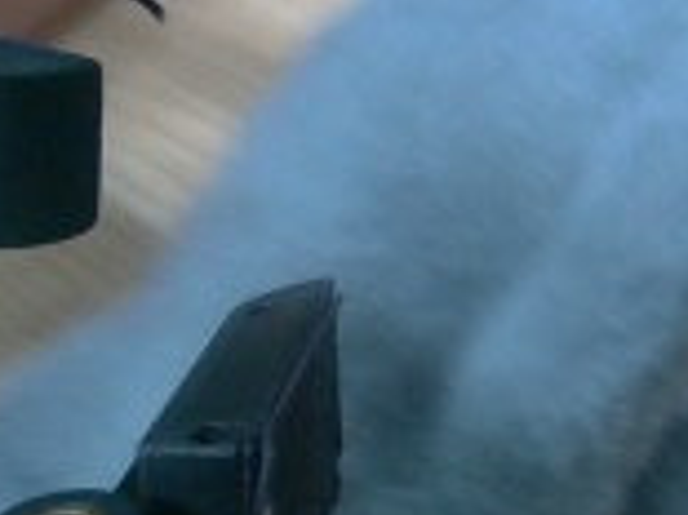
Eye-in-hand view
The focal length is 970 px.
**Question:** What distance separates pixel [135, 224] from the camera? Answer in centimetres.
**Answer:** approx. 24.6 centimetres

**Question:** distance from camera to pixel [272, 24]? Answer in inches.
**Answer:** approx. 11.1 inches

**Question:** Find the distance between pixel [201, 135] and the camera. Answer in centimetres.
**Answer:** approx. 26.0 centimetres

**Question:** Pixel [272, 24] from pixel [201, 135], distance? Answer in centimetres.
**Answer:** approx. 4.4 centimetres

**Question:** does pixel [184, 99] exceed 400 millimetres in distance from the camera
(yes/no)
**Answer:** no

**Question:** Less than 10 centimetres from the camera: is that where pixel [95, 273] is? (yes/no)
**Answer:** no

